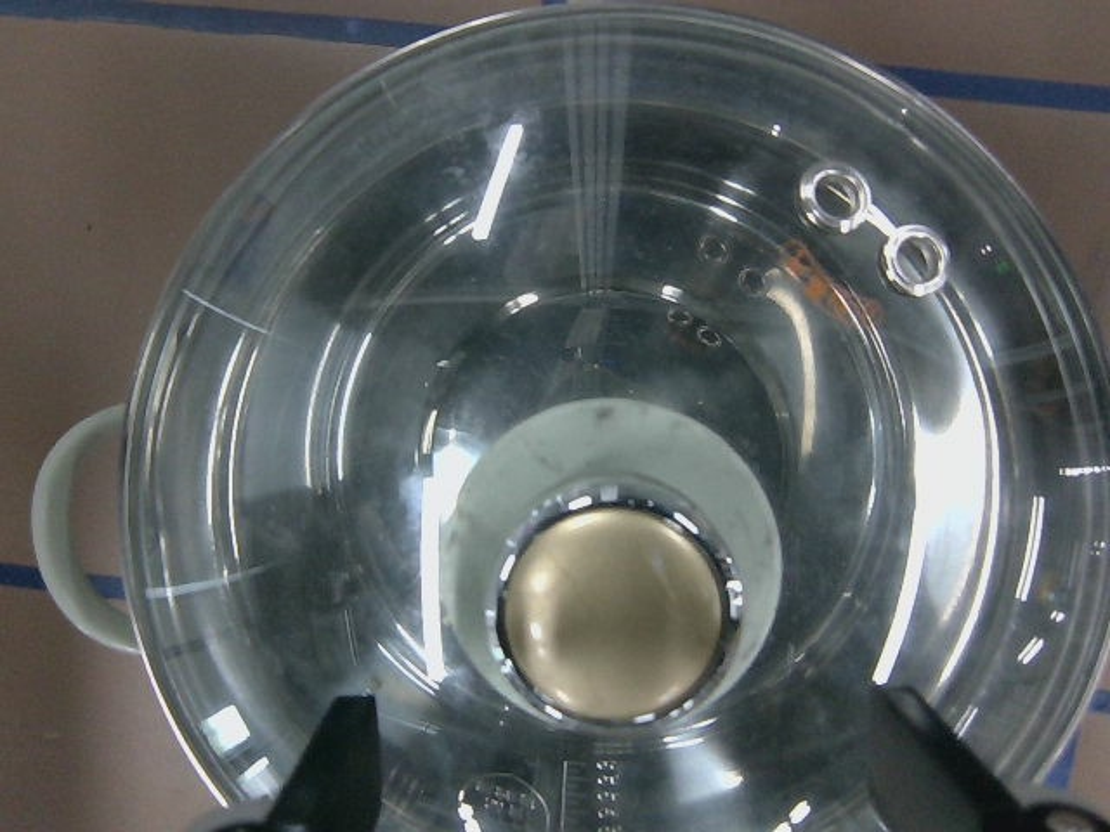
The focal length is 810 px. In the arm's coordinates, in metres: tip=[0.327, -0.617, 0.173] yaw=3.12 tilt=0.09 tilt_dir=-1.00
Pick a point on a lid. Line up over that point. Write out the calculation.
Lid: pixel (346, 345)
Where the gripper would land: (617, 706)
Offset right in the picture ~ -0.083 m
Offset up in the picture ~ 0.078 m
Picture right, in the arm's axes = (cos(yaw), sin(yaw)) = (cos(3.12), sin(3.12)) = (-1.000, 0.022)
Picture up, in the arm's axes = (-sin(yaw), cos(yaw)) = (-0.022, -1.000)
Move = offset right * picture right + offset up * picture up = -0.083 * (-1.000, 0.022) + 0.078 * (-0.022, -1.000) = (0.081, -0.080) m
Goal = tip + move = (0.327, -0.617) + (0.081, -0.080) = (0.408, -0.697) m
Distance to move = sqrt(0.081**2 + (-0.080)**2) = 0.114 m
Lined up before moving (within 0.02 m)? 0.114 >= 0.02, so no
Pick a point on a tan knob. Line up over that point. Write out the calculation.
Tan knob: pixel (616, 616)
Where the gripper would land: (617, 706)
Offset right in the picture ~ -0.001 m
Offset up in the picture ~ 0.025 m
Picture right, in the arm's axes = (cos(yaw), sin(yaw)) = (cos(3.12), sin(3.12)) = (-1.000, 0.022)
Picture up, in the arm's axes = (-sin(yaw), cos(yaw)) = (-0.022, -1.000)
Move = offset right * picture right + offset up * picture up = -0.001 * (-1.000, 0.022) + 0.025 * (-0.022, -1.000) = (0.000, -0.025) m
Goal = tip + move = (0.327, -0.617) + (0.000, -0.025) = (0.327, -0.642) m
Distance to move = sqrt(0.000**2 + (-0.025)**2) = 0.025 m
Lined up before moving (within 0.02 m)? 0.025 >= 0.02, so no
